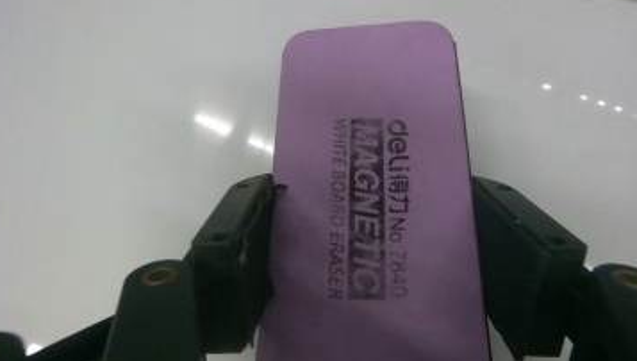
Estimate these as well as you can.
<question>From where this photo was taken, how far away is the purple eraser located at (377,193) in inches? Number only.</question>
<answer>3.4</answer>
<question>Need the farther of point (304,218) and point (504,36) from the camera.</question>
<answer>point (504,36)</answer>
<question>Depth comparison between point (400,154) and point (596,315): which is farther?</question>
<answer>point (400,154)</answer>
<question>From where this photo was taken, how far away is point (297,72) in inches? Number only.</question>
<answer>3.9</answer>
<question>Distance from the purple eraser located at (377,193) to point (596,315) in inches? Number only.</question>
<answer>1.7</answer>
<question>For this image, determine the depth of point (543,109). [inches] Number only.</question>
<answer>5.8</answer>
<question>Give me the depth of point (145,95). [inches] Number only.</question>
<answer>6.5</answer>
